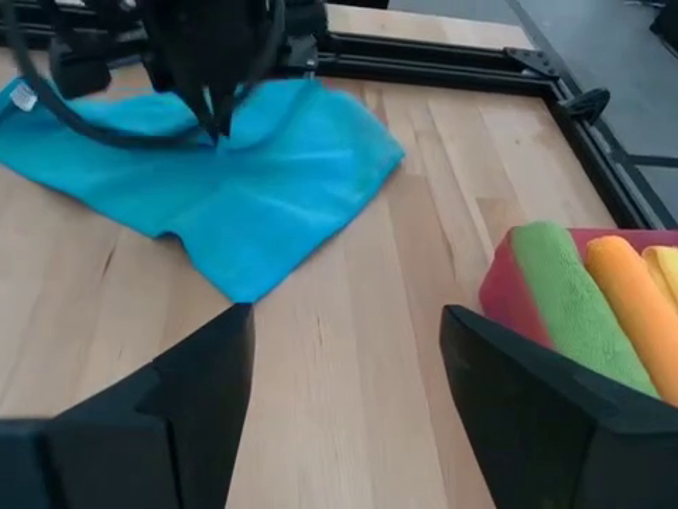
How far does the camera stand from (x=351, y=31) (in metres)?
0.610

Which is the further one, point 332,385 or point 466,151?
point 466,151

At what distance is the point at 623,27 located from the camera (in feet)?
10.025

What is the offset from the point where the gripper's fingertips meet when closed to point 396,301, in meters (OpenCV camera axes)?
(0.042, 0.020, 0.266)

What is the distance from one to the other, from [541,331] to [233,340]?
0.912 ft

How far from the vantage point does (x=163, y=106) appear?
0.456 metres

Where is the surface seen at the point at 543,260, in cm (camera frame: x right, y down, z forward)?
(14.4, 0.5, 33.2)

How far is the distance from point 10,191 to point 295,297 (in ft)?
0.856

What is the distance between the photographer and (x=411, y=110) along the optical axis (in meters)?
0.541

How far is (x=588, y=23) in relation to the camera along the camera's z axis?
2998 mm

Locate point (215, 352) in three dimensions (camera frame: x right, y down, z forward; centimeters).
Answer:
(-2.2, 1.7, 7.8)

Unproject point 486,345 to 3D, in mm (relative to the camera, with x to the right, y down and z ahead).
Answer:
(27, 17, 87)

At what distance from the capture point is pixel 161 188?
393 millimetres

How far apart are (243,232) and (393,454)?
0.671 feet

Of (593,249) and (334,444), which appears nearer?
(334,444)

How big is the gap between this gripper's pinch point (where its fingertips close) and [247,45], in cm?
23.9

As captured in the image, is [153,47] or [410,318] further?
[410,318]

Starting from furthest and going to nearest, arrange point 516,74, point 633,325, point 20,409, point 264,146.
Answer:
point 516,74
point 264,146
point 633,325
point 20,409

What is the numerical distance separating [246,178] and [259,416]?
0.216 meters

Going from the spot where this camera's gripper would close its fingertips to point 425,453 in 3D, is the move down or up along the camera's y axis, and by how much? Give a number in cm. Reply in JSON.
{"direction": "down", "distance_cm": 11.4}

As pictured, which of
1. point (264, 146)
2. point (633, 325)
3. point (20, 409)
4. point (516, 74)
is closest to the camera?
point (20, 409)

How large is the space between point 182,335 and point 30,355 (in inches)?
3.96

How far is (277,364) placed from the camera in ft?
1.063

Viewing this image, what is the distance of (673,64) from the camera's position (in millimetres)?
2834

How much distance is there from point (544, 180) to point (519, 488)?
0.484 m

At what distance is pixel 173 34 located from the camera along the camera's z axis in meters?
0.277

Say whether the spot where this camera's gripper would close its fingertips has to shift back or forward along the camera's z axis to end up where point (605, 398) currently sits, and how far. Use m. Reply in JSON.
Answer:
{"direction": "back", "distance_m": 0.046}
